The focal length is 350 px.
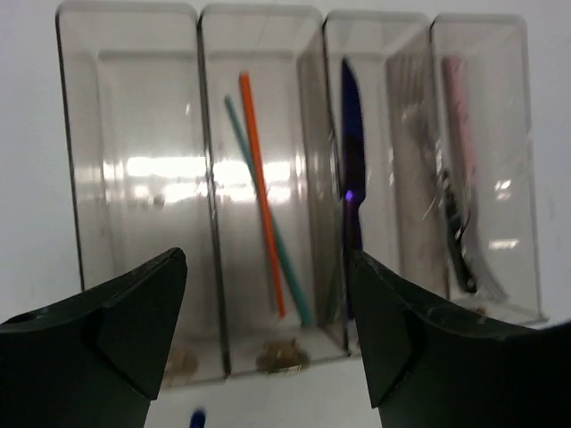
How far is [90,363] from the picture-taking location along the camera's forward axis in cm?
7.6

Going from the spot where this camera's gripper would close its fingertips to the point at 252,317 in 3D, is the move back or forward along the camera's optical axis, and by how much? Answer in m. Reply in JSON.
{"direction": "forward", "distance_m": 0.130}

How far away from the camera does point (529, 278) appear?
13.02 inches

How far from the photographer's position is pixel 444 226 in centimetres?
30.7

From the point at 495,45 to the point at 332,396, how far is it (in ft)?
1.140

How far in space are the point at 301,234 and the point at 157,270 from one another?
7.07 inches

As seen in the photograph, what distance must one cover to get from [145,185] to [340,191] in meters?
0.152

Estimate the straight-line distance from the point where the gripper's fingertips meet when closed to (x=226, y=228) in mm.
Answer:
130

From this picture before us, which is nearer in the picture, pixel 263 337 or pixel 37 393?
pixel 37 393

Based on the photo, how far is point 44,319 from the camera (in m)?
0.073

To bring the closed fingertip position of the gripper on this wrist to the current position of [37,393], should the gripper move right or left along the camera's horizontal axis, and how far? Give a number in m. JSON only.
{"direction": "left", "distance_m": 0.038}

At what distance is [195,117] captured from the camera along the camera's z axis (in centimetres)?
26.8

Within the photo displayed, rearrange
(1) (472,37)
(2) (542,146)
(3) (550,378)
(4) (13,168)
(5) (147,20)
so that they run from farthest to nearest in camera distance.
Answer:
(2) (542,146)
(1) (472,37)
(4) (13,168)
(5) (147,20)
(3) (550,378)

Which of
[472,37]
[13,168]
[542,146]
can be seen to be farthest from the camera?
[542,146]

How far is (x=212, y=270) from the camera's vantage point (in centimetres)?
27.2

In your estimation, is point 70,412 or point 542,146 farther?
point 542,146

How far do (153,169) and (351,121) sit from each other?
16.3 centimetres

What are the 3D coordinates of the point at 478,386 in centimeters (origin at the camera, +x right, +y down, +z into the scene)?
(3.3, 2.8, 5.7)

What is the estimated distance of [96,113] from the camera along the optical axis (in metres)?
0.254

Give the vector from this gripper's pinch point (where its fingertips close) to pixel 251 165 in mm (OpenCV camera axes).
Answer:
(-16, -58, 127)

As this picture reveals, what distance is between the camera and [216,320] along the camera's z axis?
27.3cm

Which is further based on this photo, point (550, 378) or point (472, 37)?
point (472, 37)

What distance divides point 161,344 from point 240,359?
0.170 meters

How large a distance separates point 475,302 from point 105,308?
32.5 cm

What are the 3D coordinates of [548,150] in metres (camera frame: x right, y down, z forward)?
(0.259, -0.065, 0.333)

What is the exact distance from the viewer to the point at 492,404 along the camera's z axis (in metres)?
0.054

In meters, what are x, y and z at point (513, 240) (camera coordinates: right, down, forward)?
(0.221, 0.022, 0.327)
